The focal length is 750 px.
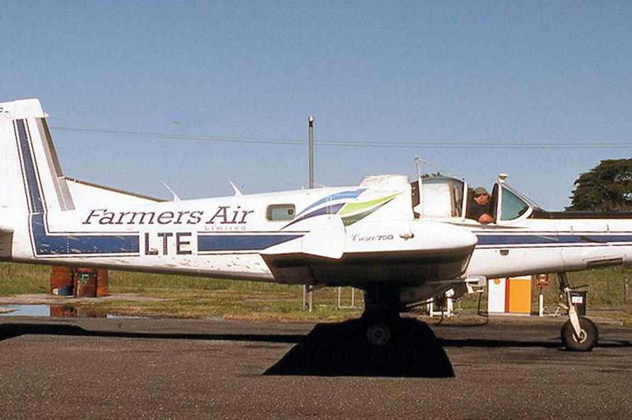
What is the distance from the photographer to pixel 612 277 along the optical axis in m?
43.9

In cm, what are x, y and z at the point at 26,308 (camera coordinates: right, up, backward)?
(-816, -278, -2071)

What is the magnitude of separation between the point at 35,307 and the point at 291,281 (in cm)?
1111

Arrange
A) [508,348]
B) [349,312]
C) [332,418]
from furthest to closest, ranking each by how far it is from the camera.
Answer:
1. [349,312]
2. [508,348]
3. [332,418]

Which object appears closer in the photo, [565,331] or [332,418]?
[332,418]

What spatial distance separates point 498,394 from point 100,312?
13.6 meters

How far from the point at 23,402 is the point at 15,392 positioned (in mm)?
626

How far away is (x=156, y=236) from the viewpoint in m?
13.6

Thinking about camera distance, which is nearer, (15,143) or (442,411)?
(442,411)

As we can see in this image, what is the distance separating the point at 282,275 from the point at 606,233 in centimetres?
552

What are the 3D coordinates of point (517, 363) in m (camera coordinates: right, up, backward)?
(3.06, -2.33, -11.40)

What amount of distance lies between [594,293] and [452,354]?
1809 cm

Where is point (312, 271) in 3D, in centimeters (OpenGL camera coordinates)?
(-6, -104, -1255)

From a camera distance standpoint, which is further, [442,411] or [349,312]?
[349,312]

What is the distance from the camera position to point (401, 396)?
28.6 feet

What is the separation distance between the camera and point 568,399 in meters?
8.60

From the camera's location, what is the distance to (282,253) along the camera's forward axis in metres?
10.8

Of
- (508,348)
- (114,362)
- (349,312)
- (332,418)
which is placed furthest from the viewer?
(349,312)

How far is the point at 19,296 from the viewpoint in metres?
24.8

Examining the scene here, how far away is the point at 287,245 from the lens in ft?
36.8

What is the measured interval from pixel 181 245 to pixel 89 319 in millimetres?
5582

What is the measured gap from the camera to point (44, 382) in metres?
9.35

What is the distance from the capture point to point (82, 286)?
25.2 metres
